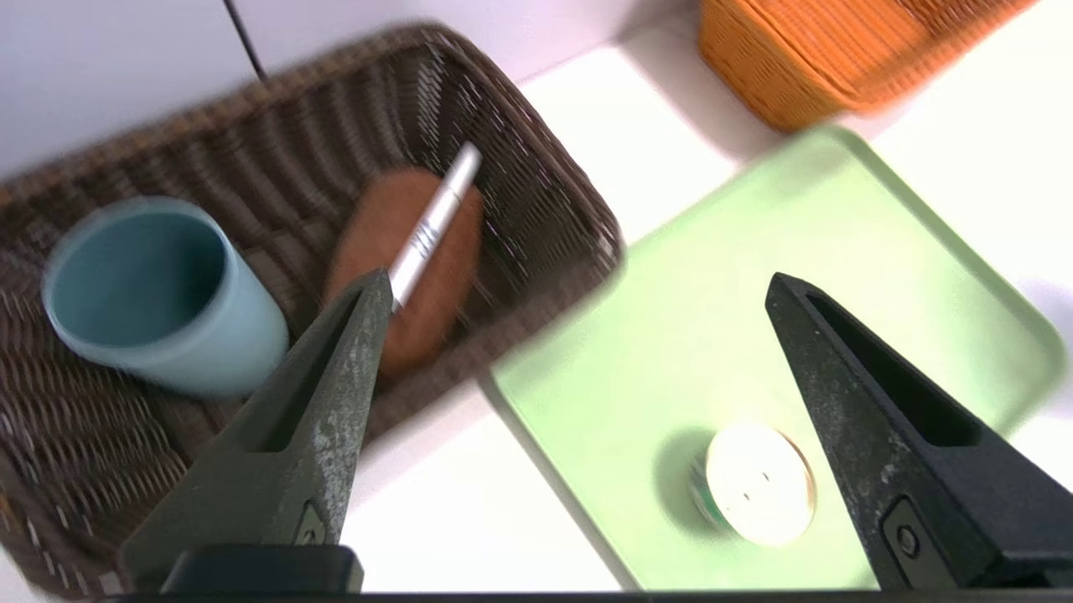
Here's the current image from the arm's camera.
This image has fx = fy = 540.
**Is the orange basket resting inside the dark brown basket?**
No, the orange basket is separate from the dark brown one.

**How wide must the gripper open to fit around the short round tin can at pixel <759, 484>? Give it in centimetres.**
Approximately 7.1 cm.

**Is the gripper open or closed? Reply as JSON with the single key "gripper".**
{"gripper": "open"}

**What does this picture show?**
A robot gripper's two dark fingers hover over a white surface with a dark brown basket holding a blue cup, a brown object and a white marker-like stick, next to a light green tray with a short round can on it and part of an orange basket.

